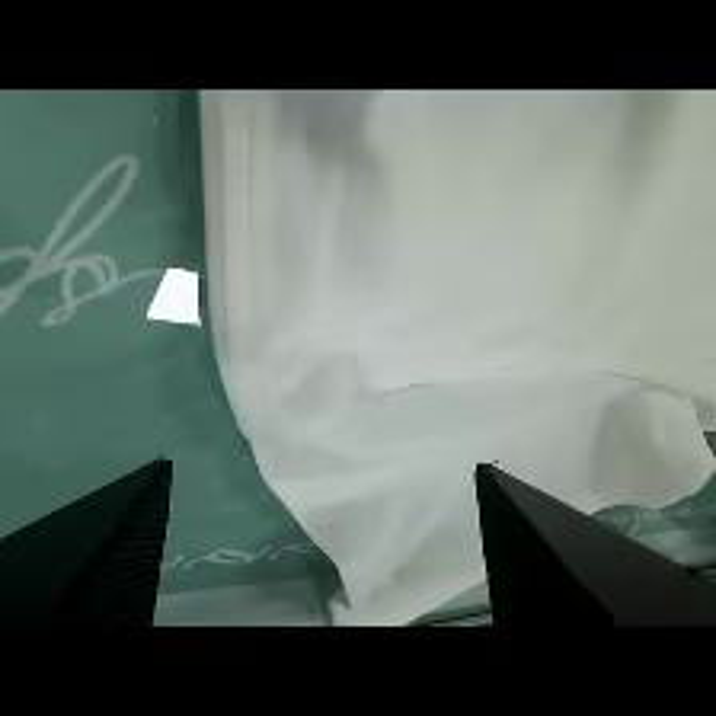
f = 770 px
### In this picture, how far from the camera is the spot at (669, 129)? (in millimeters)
Close to 238 mm.

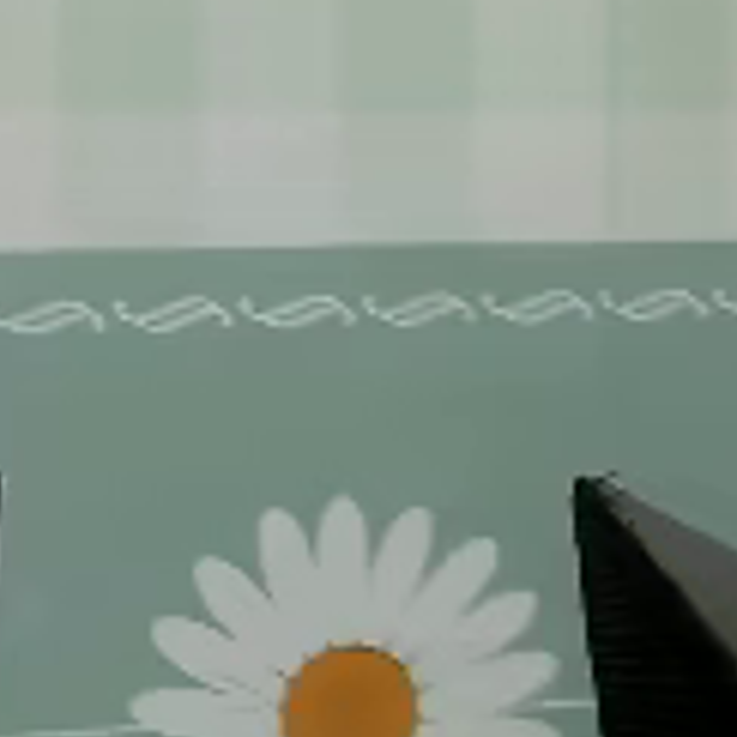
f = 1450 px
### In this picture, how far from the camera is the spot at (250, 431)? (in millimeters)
Close to 401 mm.

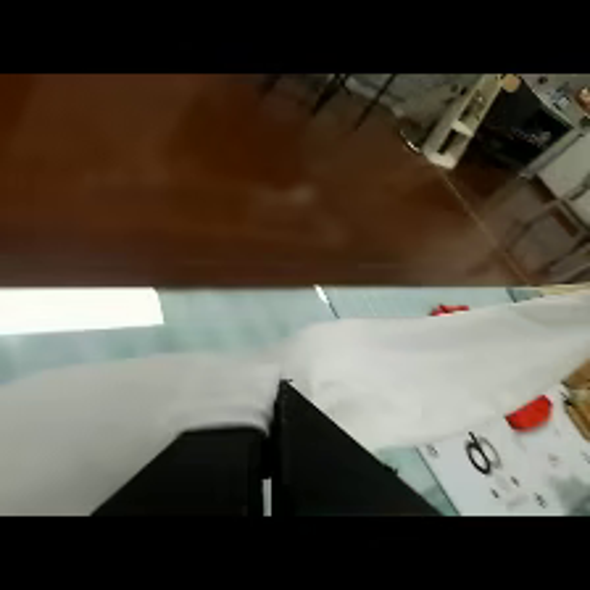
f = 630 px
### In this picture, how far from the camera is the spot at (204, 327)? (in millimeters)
Close to 929 mm.

